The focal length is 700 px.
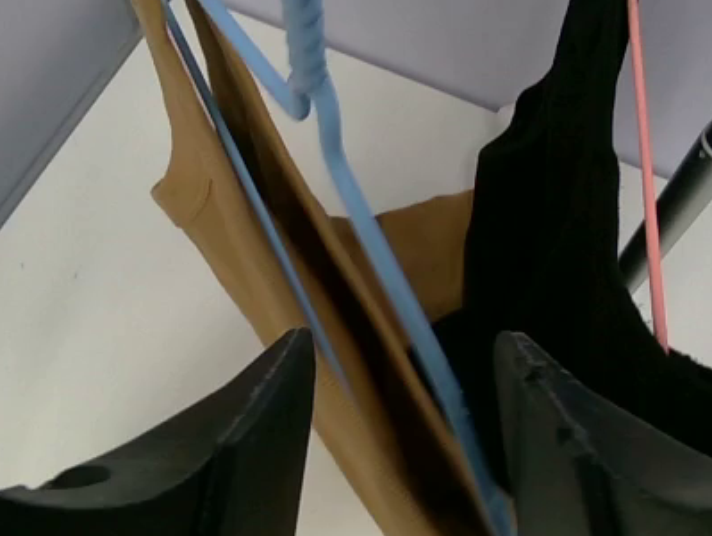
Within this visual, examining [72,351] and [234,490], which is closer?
[234,490]

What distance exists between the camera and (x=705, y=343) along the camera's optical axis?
530mm

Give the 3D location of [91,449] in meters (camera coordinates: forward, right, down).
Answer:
(0.522, -0.190, 0.131)

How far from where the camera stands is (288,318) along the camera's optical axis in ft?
0.733

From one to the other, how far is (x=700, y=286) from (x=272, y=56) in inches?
16.93

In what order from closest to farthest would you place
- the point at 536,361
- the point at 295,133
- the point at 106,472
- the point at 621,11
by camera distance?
the point at 106,472 < the point at 536,361 < the point at 621,11 < the point at 295,133

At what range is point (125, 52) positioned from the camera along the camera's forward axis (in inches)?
26.91

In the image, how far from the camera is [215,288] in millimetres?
567

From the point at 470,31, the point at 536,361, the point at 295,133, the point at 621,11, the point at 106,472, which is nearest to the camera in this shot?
the point at 106,472

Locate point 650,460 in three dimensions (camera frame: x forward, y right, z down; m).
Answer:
(0.080, 0.035, 0.023)

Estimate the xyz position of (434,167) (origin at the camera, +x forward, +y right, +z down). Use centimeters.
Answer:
(59.9, 6.9, -8.7)

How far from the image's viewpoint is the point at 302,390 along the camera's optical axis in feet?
0.447

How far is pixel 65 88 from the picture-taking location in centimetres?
65.6

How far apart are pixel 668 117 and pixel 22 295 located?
0.526 m

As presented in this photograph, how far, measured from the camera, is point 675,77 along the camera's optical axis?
48.5 cm

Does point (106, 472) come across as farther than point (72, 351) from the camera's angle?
No

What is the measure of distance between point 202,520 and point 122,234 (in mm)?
543

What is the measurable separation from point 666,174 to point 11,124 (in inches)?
22.18

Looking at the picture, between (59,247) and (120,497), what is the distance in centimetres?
56.2

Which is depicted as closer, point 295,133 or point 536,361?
point 536,361

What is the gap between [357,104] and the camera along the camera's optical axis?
2.056ft

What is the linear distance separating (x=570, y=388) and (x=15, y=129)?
62.2 centimetres

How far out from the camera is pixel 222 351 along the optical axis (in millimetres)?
546
